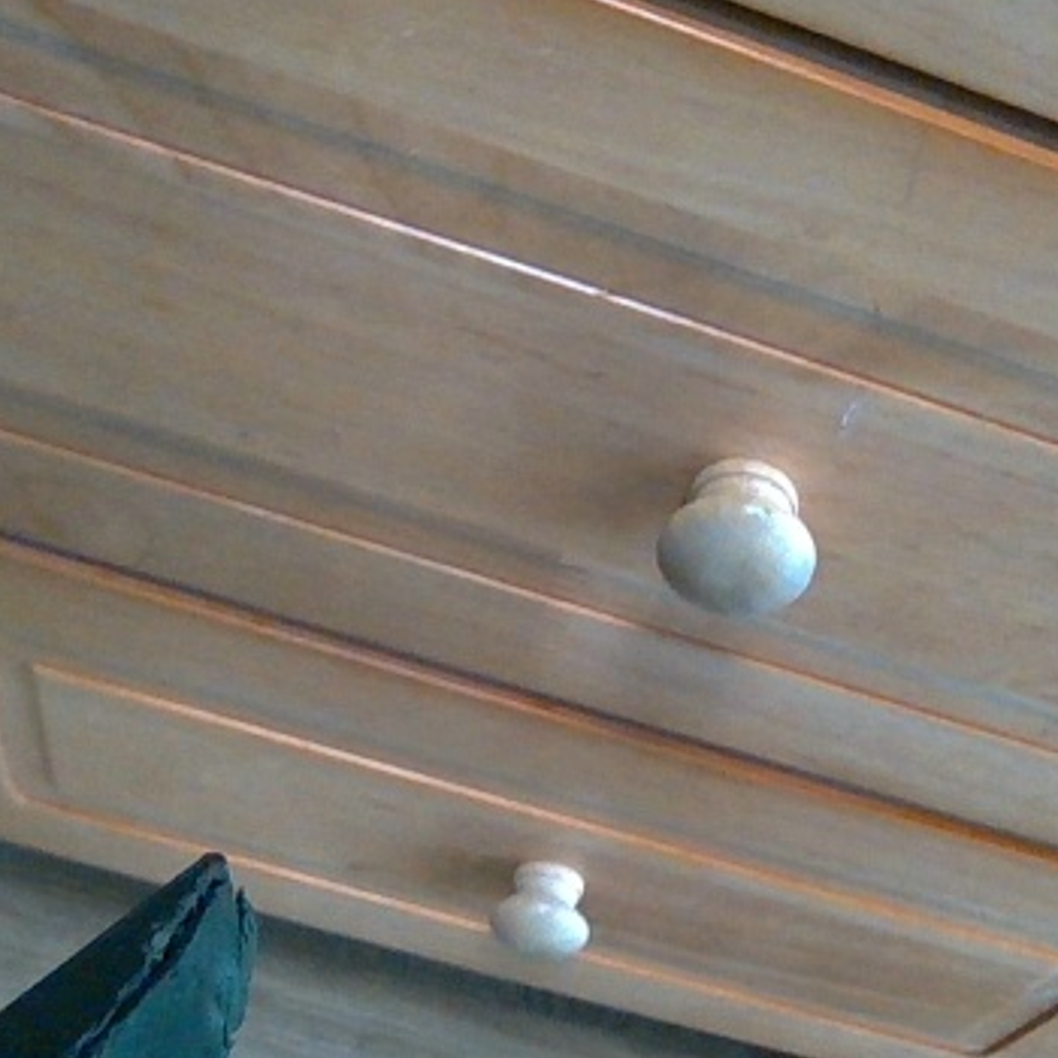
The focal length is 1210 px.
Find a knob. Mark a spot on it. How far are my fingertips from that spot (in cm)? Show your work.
Where the fingertips would meet: at (709, 886), depth ≈ 10.0 cm
Knob: at (739, 548), depth ≈ 18.7 cm
Forward = object depth − fingertip depth = 18.7 − 10.0 = 8.7 cm
Right of the fingertips ≈ 1.1 cm
Down from the fingertips ≈ -3.3 cm
Straight-line distance = √(forward² + right² + down²) = √(8.7² + 1.1² + (-3.3)²) = 9.4 cm
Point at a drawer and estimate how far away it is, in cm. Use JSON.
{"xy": [74, 708], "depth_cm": 28.9}
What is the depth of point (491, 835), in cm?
30.2
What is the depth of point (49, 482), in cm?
22.8
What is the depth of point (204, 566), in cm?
23.9
